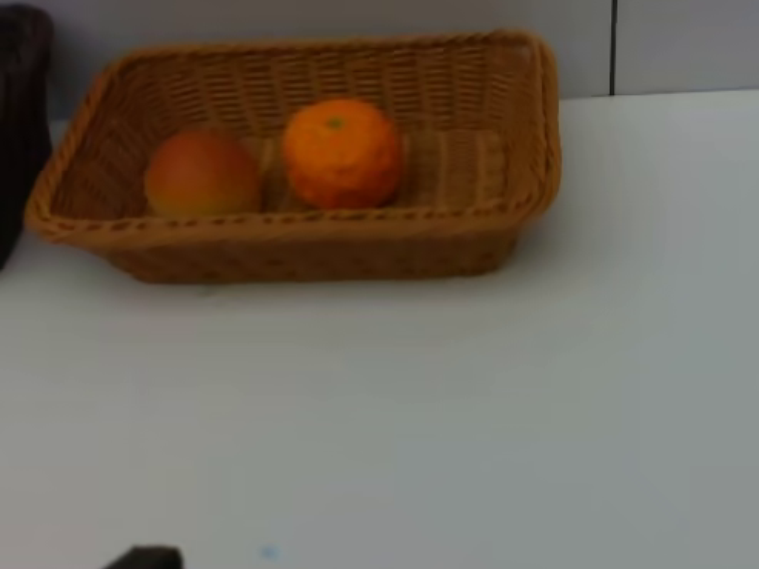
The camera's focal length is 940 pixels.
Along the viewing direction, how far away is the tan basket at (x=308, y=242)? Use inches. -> 20.3 in
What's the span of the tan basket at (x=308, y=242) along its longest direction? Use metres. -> 0.304 m
